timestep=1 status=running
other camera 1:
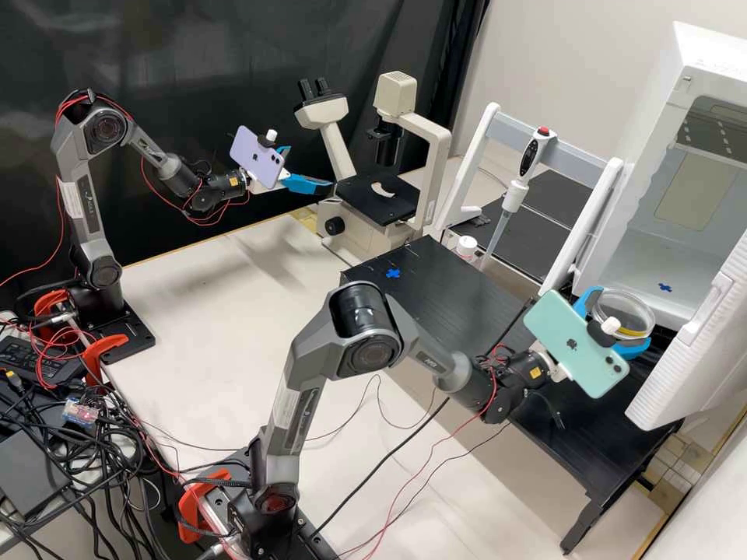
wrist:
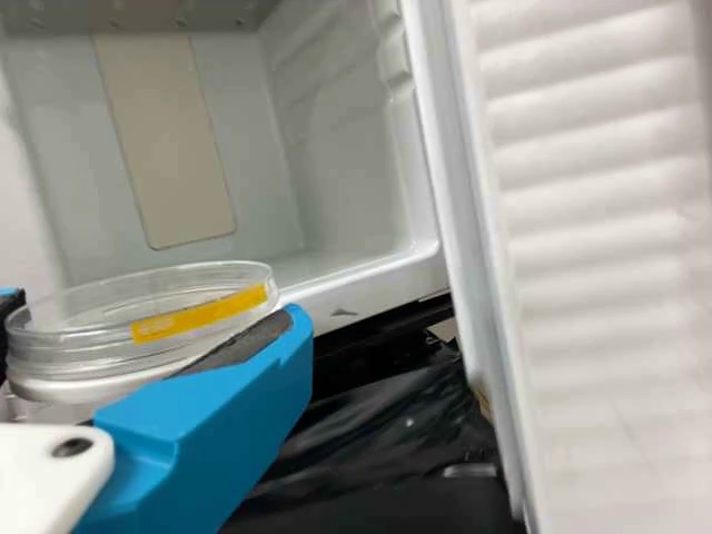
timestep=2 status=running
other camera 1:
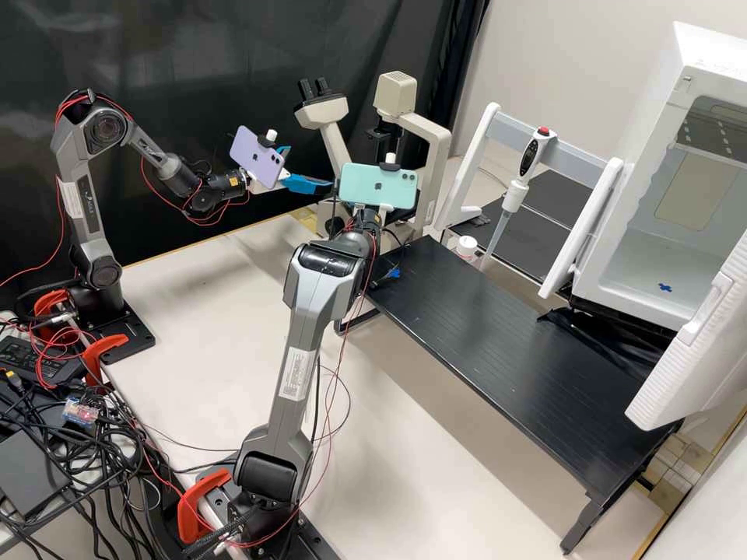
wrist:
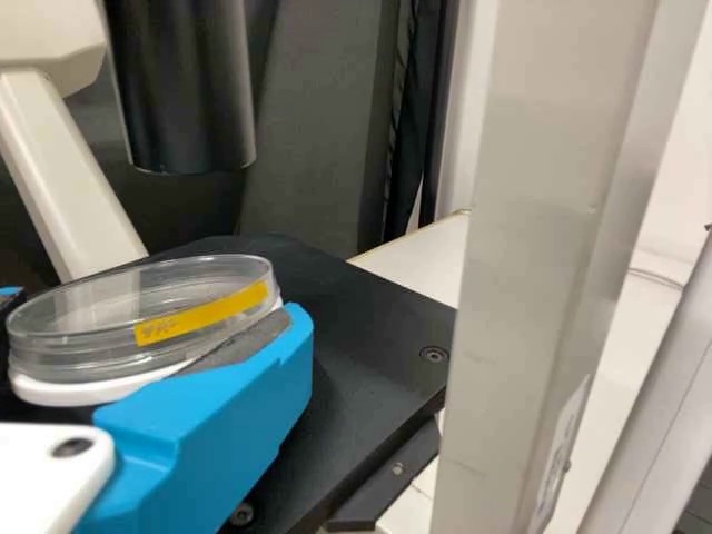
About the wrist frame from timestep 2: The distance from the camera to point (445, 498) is 13.4 cm.
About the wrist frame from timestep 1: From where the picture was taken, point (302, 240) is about 63.2 cm away.
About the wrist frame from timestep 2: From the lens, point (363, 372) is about 21.2 cm away.
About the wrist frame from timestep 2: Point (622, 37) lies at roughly 7.2 cm from the camera.
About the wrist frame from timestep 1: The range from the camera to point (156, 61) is 54.2 cm.
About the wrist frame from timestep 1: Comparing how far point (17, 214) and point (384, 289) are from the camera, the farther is point (384, 289).
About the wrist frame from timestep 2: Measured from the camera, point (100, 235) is 29.9 cm away.
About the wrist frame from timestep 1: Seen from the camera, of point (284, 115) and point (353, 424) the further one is point (284, 115).
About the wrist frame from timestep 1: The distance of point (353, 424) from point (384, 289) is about 10.1 cm.
